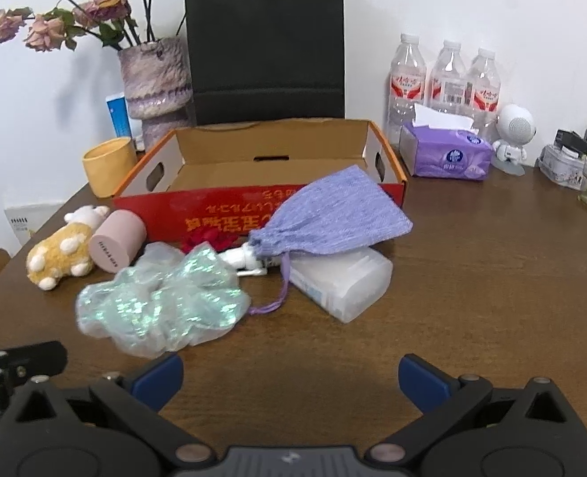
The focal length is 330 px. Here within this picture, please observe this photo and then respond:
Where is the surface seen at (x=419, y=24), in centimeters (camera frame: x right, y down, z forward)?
(22.4, -39.6, 47.7)

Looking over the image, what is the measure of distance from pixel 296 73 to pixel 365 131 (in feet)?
0.468

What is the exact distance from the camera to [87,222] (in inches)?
13.65

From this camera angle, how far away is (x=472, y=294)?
29.1cm

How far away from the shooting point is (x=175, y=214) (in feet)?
1.153

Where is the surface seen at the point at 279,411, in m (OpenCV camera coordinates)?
(-0.010, 0.120, 0.209)

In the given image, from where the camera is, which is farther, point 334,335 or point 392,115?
point 392,115

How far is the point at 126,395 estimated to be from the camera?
7.0 centimetres

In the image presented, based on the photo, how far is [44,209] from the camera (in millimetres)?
887

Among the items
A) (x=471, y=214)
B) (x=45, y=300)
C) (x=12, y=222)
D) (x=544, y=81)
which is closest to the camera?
(x=45, y=300)

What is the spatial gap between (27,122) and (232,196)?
870 mm

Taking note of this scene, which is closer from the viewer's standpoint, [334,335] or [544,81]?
[334,335]

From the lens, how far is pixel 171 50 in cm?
49.6

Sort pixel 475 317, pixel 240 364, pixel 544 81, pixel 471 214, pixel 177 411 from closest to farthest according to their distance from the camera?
1. pixel 177 411
2. pixel 240 364
3. pixel 475 317
4. pixel 471 214
5. pixel 544 81

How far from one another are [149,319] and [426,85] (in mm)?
565

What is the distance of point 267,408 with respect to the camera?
0.694 ft

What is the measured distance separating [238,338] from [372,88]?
1.709ft

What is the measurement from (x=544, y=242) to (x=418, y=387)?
390 millimetres

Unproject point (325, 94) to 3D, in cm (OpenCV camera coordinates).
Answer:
(5.0, -22.5, 48.3)

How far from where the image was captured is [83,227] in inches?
12.94

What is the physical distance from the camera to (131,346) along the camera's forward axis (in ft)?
0.710

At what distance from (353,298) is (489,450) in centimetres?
21.3

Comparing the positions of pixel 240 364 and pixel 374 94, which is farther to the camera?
pixel 374 94
